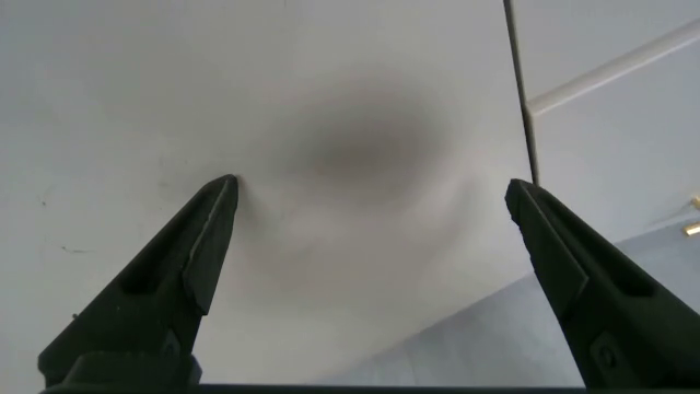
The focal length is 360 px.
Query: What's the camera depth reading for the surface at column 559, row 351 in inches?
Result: 22.2
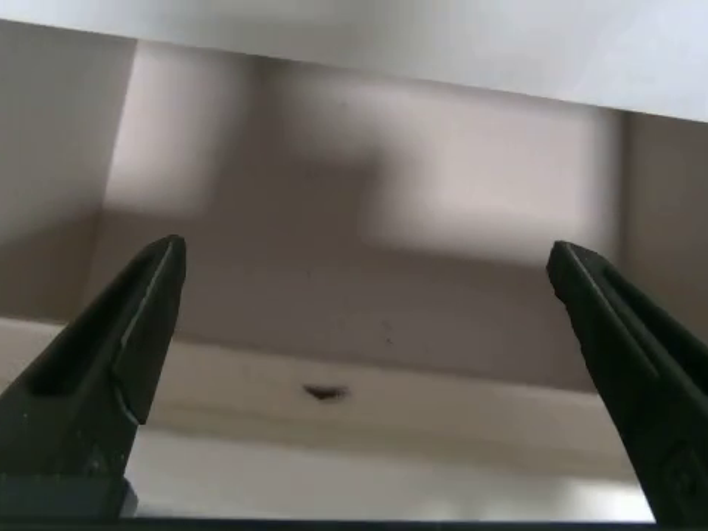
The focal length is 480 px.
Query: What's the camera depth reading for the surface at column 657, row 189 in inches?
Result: 11.0
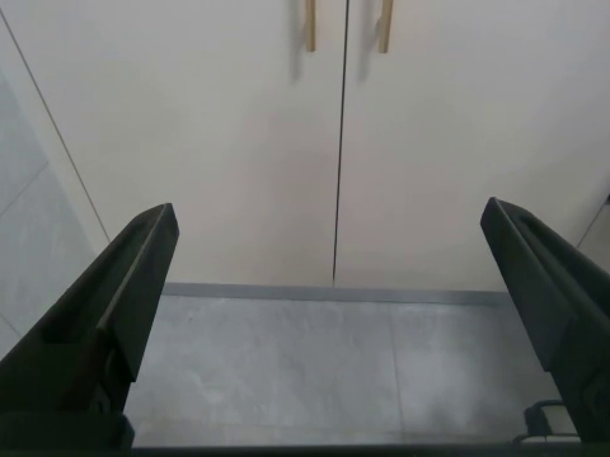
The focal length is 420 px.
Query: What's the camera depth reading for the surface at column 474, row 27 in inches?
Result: 18.0
